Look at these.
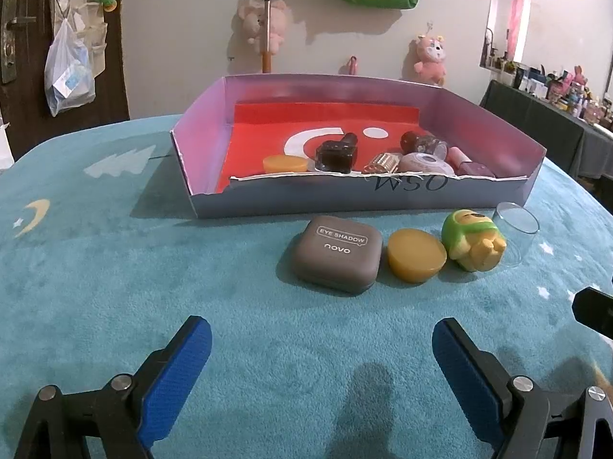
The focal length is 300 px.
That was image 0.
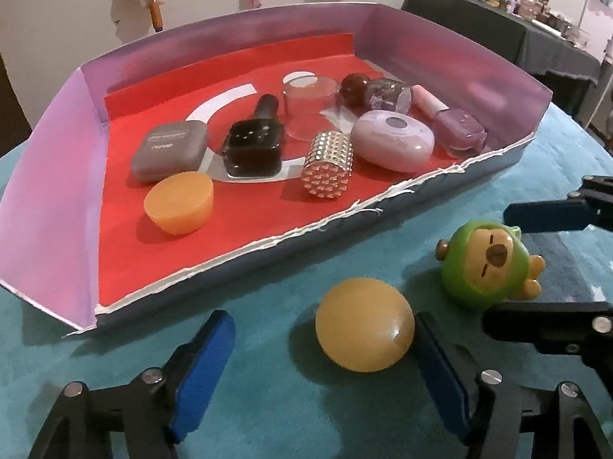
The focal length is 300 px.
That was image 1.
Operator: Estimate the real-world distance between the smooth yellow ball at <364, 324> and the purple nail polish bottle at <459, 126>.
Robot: 15.5 cm
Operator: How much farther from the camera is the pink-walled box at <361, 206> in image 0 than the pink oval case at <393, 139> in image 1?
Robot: 5.9 cm
